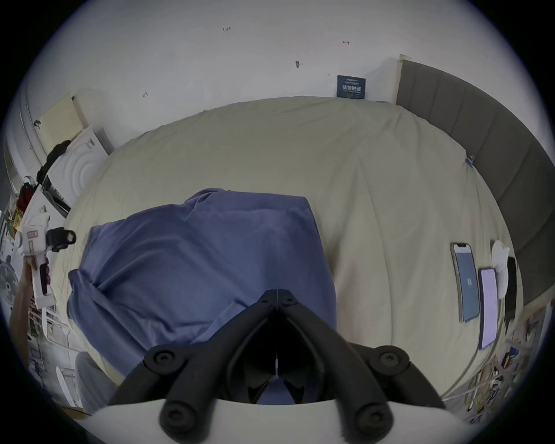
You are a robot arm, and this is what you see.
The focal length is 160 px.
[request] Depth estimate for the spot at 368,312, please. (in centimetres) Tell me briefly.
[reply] Close to 18 centimetres.
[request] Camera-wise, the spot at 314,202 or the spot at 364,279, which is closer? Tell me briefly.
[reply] The spot at 364,279, by the look of it.
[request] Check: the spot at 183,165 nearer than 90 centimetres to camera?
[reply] Yes
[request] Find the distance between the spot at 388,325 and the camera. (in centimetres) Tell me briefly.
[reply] 16 centimetres from the camera.
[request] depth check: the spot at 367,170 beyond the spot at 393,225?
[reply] Yes
